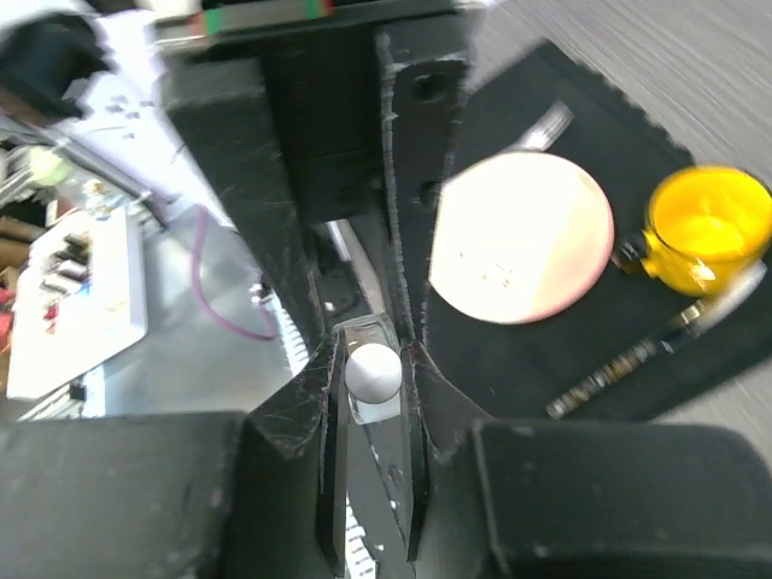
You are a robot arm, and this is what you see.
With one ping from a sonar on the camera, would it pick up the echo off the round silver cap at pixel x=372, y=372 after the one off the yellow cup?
no
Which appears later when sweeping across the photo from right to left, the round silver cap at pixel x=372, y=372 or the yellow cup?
the round silver cap
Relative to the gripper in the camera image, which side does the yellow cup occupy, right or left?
right
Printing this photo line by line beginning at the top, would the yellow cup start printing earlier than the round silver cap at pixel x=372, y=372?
yes
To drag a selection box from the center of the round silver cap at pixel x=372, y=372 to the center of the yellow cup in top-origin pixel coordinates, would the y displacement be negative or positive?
negative
